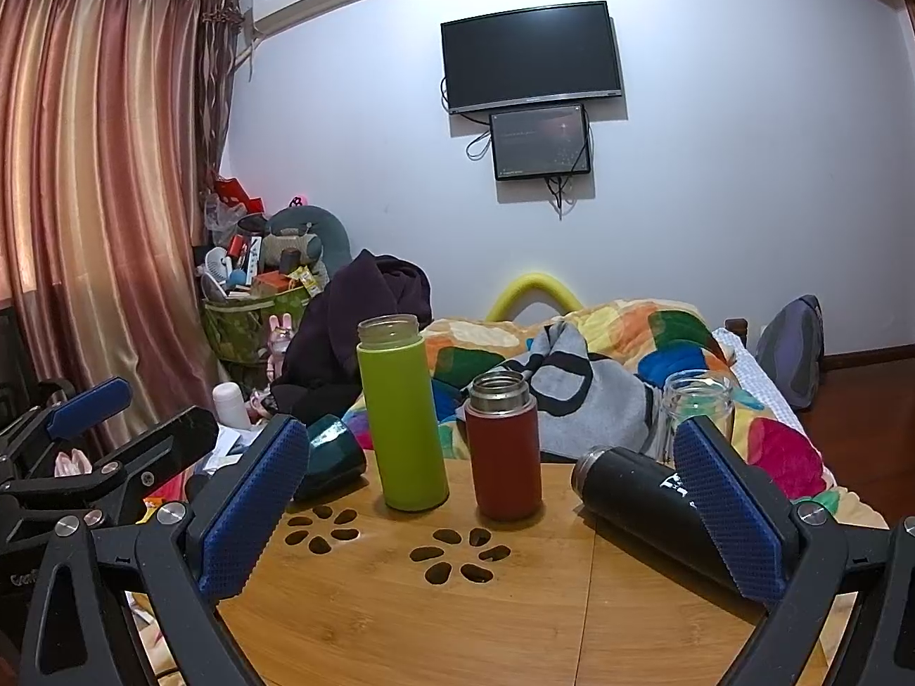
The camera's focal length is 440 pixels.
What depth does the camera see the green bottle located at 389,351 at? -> Approx. 14.0 inches
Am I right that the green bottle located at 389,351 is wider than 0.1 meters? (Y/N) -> N
